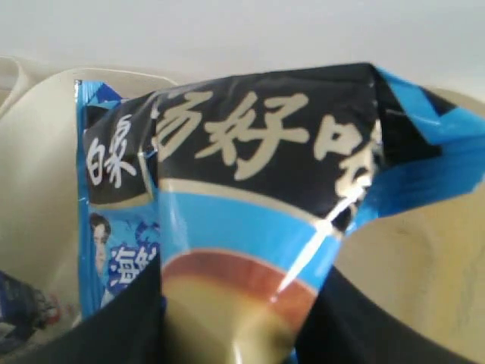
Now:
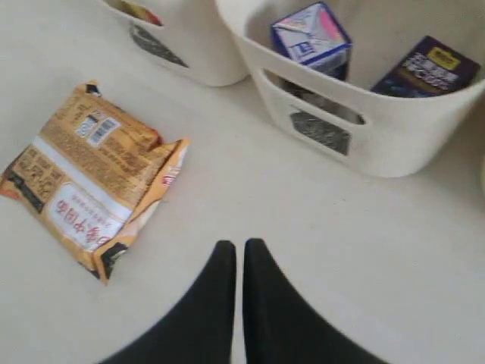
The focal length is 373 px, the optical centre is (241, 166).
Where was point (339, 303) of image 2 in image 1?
out of view
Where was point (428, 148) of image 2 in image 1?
out of view
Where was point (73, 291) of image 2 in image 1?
out of view
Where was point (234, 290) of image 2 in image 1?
on the gripper
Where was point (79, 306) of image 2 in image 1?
out of view
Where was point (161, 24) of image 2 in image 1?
out of view
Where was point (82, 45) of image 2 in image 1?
out of view
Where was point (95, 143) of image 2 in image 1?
out of view
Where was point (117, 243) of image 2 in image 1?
out of view
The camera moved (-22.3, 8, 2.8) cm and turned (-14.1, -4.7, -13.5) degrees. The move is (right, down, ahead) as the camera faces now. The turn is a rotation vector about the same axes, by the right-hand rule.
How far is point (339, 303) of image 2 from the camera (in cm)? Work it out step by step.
In image 1: out of view, so can't triangulate
Estimated depth ~ 29.3 cm
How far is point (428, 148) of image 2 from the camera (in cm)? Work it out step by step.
In image 1: out of view, so can't triangulate
Estimated depth ~ 25.5 cm
